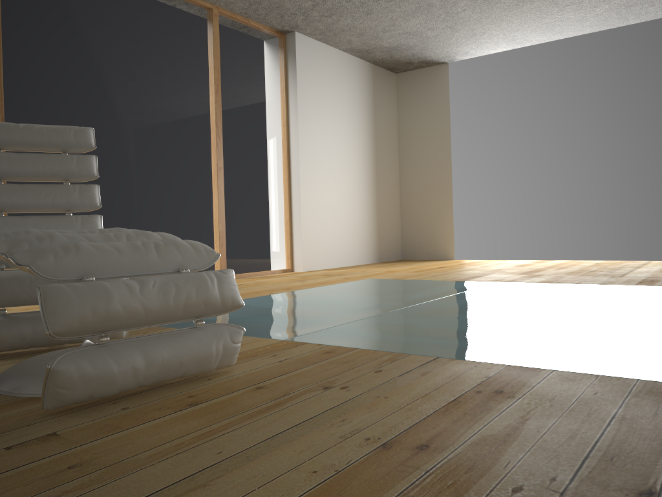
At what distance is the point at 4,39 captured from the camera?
365 centimetres

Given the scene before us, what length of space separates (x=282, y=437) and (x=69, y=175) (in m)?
2.10

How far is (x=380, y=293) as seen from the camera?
3633mm

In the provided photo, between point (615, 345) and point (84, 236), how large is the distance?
1.69 m

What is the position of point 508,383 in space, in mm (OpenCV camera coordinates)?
(455, 390, 1470)

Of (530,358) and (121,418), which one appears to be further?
(530,358)

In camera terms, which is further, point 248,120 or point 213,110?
point 248,120

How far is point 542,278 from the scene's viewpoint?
4.30 metres

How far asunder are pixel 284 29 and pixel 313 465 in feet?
17.7

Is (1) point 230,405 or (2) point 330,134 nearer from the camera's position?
(1) point 230,405

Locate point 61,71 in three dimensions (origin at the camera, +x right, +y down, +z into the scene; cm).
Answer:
(-186, -110, 395)

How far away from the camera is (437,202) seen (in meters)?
7.24

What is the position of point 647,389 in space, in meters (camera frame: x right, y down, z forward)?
(0.76, 0.38, 1.37)

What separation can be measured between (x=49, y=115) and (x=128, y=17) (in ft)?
3.50

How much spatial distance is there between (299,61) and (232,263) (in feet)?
7.25

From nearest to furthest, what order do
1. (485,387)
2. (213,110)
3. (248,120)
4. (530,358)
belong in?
(485,387)
(530,358)
(213,110)
(248,120)

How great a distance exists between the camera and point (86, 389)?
4.38 ft

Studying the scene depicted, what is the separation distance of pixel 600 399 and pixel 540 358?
415mm

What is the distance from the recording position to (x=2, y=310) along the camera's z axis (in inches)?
79.4

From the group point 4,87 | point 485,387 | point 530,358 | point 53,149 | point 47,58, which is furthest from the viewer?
point 47,58

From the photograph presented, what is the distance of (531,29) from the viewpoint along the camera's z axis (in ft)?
19.7

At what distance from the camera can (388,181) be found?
730cm

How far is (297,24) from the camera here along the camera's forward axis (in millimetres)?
5656
